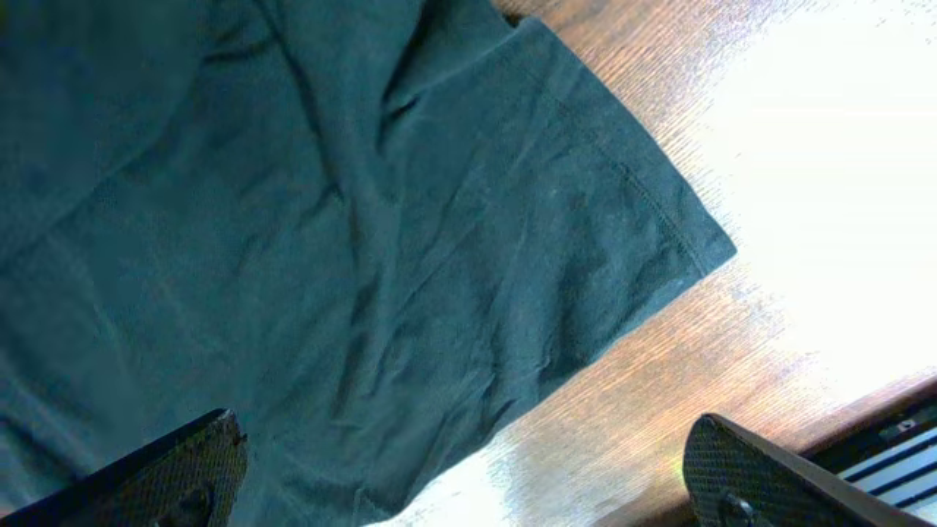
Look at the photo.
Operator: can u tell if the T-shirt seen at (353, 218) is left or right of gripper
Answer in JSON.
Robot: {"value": "left"}
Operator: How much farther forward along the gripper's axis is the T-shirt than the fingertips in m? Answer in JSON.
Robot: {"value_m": 0.208}
